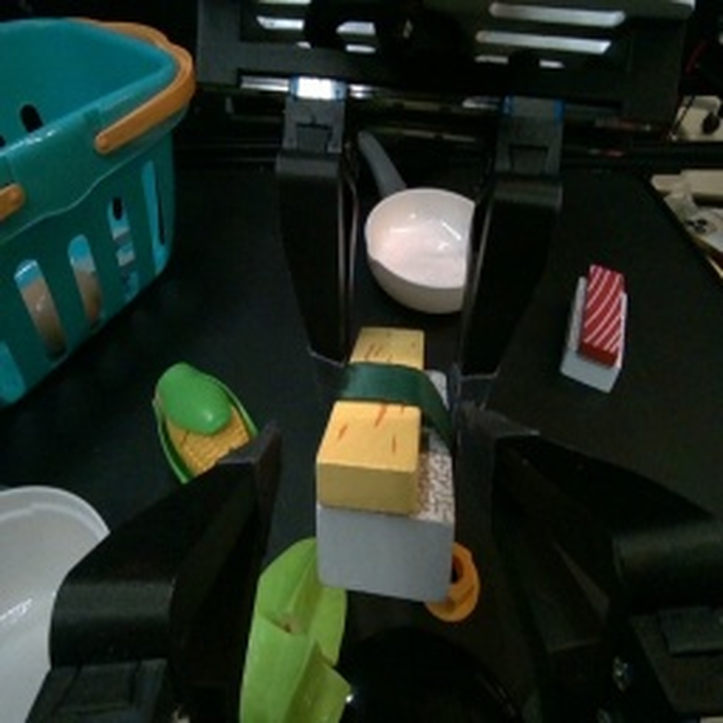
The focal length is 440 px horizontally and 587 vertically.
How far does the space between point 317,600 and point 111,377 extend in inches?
8.26

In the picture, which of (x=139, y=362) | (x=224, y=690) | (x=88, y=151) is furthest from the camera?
(x=139, y=362)

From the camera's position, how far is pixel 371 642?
0.705ft

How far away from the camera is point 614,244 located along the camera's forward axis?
42.7 centimetres

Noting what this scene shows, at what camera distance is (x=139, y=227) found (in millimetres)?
316

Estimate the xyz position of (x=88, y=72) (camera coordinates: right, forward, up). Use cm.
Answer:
(-22.0, 35.1, 17.7)

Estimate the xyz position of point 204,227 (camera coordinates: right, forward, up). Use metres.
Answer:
(-0.151, 0.422, 0.100)

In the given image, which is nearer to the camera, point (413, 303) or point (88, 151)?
point (88, 151)

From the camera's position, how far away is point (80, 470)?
27.0 cm

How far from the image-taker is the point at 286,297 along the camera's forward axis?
36.6 centimetres

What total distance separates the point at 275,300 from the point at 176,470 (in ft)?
0.48

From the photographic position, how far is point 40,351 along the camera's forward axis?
28.5 centimetres

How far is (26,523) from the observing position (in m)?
0.20

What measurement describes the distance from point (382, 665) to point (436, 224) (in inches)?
11.88

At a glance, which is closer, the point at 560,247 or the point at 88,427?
the point at 88,427

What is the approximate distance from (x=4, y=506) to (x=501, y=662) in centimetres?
24.0

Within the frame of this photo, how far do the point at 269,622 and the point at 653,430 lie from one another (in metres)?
0.27

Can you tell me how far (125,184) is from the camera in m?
0.29

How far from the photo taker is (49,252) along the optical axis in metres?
0.26

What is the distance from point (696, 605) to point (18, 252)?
12.24 inches

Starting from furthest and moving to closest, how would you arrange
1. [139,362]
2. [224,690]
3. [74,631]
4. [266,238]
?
[266,238] → [139,362] → [224,690] → [74,631]

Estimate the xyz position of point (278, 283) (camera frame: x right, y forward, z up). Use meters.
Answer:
(-0.072, 0.376, 0.052)

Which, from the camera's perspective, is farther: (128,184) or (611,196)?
(611,196)
